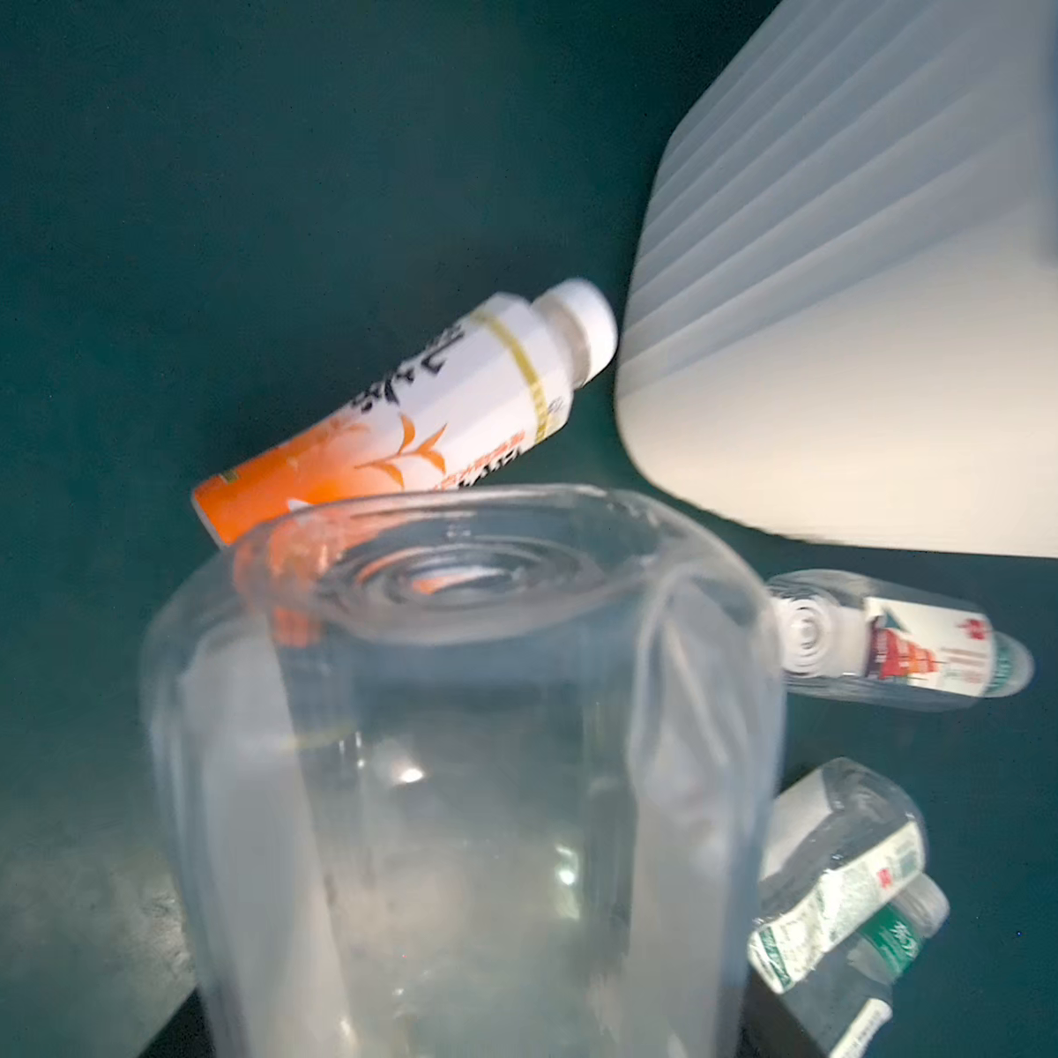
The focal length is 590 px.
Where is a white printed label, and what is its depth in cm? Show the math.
Pixel: (928, 644)
Edge pixels: (920, 687), (934, 605)
Size in the image = √((934 - 920)² + (687 - 605)²) = 83 px
Physical size ≈ 4.1 cm
Distance from the camera = focal length × physical size / size in the image = 590 × 4.1 / 83 = 29.1 cm
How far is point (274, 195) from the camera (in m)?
0.254
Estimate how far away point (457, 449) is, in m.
0.232
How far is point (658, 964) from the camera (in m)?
0.064
